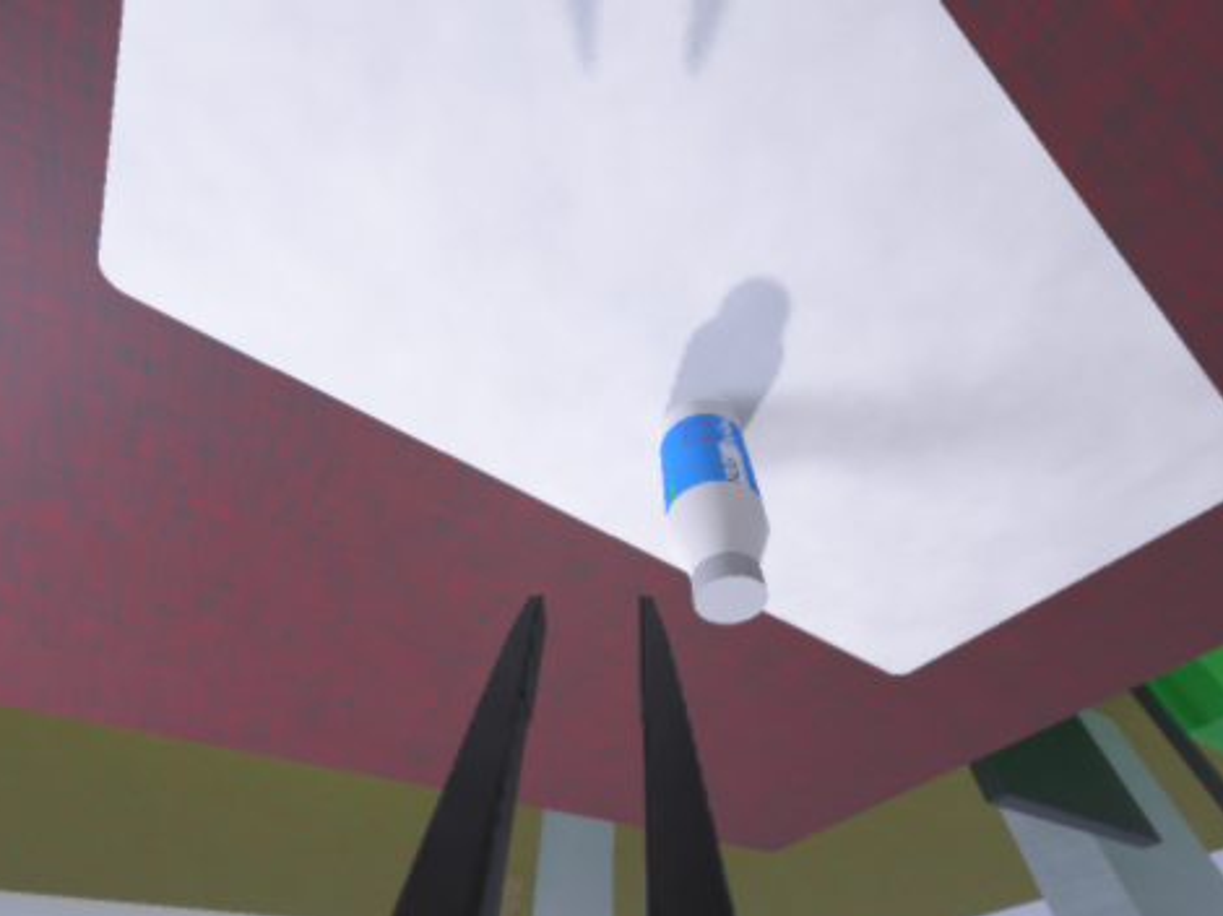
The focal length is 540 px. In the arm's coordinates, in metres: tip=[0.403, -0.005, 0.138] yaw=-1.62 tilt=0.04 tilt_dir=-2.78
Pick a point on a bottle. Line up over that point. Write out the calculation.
Bottle: at (714, 511)
Where the gripper would land: (605, 350)
Error right in the image: about 0.048 m
Error up in the image: about -0.031 m
Image right, in the arm's axes = (cos(yaw), sin(yaw)) = (cos(-1.62), sin(-1.62)) = (-0.049, -0.999)
Image up, in the arm's axes = (-sin(yaw), cos(yaw)) = (0.999, -0.049)
Move = error right * image right + error up * image up = 0.048 * (-0.049, -0.999) + (-0.031) * (0.999, -0.049) = (-0.033, -0.046) m
New position = tip + move = (0.403, -0.005) + (-0.033, -0.046) = (0.370, -0.051) m
Distance to move = sqrt((-0.033)^2 + (-0.046)^2) = 0.057 m
Already lined up (within 0.02 m)? 0.057 >= 0.02, so no
